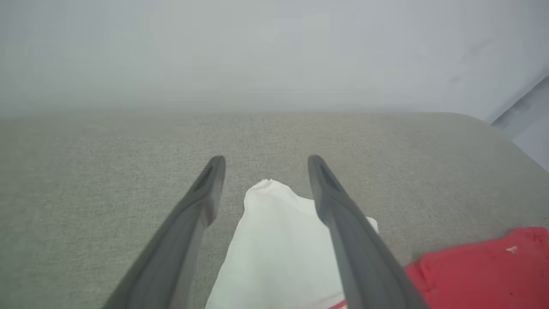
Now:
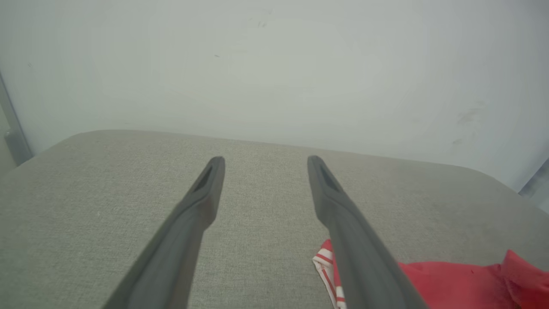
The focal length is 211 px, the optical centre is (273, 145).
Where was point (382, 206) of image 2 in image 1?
[414, 242]
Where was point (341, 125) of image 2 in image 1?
[330, 75]
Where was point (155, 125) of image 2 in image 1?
[40, 94]
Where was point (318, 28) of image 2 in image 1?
out of view
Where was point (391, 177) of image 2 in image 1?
[411, 170]
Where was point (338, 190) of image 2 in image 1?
on the gripper
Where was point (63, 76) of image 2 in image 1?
out of view
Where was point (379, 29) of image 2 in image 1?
out of view
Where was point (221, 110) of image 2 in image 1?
[144, 62]
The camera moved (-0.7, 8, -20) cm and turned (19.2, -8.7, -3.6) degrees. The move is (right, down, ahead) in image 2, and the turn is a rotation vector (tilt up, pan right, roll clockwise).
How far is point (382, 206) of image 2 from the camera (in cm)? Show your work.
Match in image 1: (414, 242)
Lens distortion: small
With the camera's turn undone = (414, 242) rotated by (-19.2, 8.7, 3.6) degrees = (508, 390)
Parallax in y = 390 - 206 = 184 px
Pixels from centre = 390 - 145 = 245 px
Depth = (focal length * move down - pixels from centre * move ahead) / parallax = (211 * 8 - 245 * (-20)) / 184 = (1688 - (-4900)) / 184 = 6588 / 184 = 35.8 cm
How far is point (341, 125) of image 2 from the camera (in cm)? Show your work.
Match in image 1: (330, 75)
Lens distortion: small
With the camera's turn undone = (330, 75) rotated by (-19.2, 8.7, 3.6) degrees = (365, 151)
Parallax in y = 151 - 125 = 26 px
Pixels from centre = 151 - 145 = 6 px
Depth = (focal length * move down - pixels from centre * move ahead) / parallax = (211 * 8 - 6 * (-20)) / 26 = (1688 - (-120)) / 26 = 1808 / 26 = 69.5 cm
